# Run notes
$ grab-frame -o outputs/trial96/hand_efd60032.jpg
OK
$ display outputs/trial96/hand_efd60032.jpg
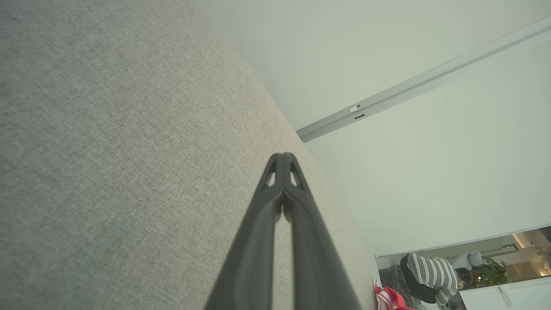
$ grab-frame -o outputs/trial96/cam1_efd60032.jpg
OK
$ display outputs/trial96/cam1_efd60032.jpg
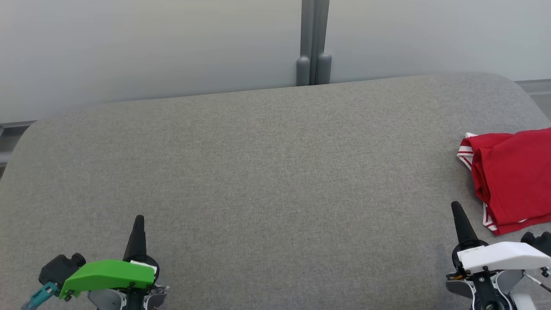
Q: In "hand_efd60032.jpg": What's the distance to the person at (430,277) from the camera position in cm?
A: 258.6
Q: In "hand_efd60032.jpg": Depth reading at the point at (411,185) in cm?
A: 93.9
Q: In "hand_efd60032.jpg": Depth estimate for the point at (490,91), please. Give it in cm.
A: 65.2
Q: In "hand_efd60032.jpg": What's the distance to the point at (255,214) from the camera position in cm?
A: 6.5
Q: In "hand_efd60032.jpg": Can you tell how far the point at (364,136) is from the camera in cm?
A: 81.5
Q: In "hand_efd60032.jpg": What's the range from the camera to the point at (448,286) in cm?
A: 239.3
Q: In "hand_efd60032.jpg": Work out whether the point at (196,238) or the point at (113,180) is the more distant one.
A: point at (196,238)
